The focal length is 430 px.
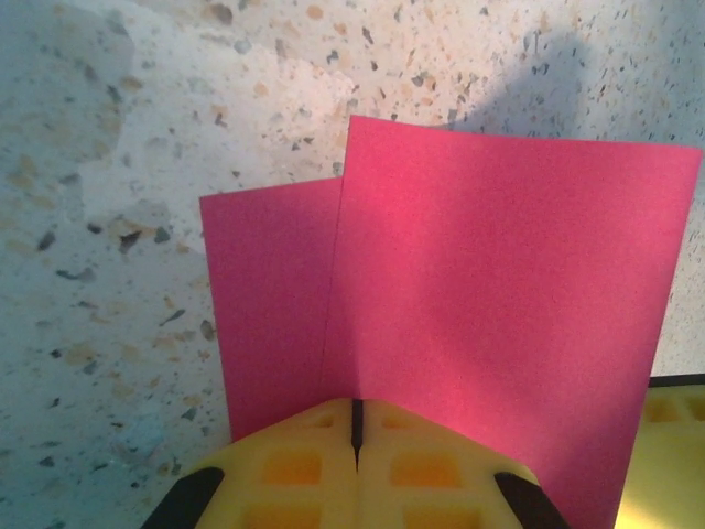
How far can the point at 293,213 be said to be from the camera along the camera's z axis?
7.1 centimetres

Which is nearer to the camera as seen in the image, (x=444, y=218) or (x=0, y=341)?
(x=0, y=341)

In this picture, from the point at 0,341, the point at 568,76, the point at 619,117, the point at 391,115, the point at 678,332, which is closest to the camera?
the point at 0,341

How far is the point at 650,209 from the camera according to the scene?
95 mm

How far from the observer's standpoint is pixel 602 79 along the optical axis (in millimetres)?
117

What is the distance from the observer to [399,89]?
0.076 meters

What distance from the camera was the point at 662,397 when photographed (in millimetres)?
121

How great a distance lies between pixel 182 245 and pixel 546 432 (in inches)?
3.84

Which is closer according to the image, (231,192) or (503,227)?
(231,192)

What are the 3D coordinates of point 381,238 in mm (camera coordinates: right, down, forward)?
(6, -5, 83)

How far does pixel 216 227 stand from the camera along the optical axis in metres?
0.064

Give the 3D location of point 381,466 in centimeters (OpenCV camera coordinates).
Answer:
(0.4, 3.0, 6.3)

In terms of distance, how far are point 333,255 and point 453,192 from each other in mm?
29

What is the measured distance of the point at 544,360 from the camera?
0.102 metres

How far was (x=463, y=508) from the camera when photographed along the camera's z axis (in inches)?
2.19

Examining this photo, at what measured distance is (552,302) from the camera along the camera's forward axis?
0.325 feet

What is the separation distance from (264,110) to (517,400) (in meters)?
0.087

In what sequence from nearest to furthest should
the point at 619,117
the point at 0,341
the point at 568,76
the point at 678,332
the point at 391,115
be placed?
the point at 0,341 → the point at 391,115 → the point at 568,76 → the point at 619,117 → the point at 678,332

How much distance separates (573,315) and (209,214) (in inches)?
3.31

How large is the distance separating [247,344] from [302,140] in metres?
0.035

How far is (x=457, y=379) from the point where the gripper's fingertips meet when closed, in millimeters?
26

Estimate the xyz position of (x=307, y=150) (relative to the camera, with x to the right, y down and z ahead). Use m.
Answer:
(-0.007, -0.018, 0.069)

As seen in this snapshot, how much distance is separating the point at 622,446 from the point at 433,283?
0.070 metres

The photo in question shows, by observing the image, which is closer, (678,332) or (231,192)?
(231,192)

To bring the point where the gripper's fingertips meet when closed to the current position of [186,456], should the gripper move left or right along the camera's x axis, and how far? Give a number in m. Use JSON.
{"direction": "left", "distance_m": 0.029}

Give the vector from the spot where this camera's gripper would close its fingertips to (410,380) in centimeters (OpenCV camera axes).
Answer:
(1.2, -0.8, 0.3)

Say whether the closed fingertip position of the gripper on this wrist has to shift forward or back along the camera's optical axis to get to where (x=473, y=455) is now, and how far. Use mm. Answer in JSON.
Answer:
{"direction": "back", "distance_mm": 27}
